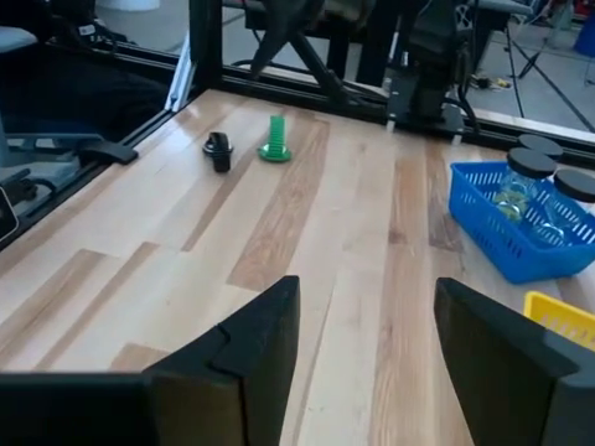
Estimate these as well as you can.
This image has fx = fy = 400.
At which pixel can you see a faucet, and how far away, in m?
faucet not found

What's the depth to the blue tray at pixel <533, 213>?
0.430 metres

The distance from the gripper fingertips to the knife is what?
not in this picture

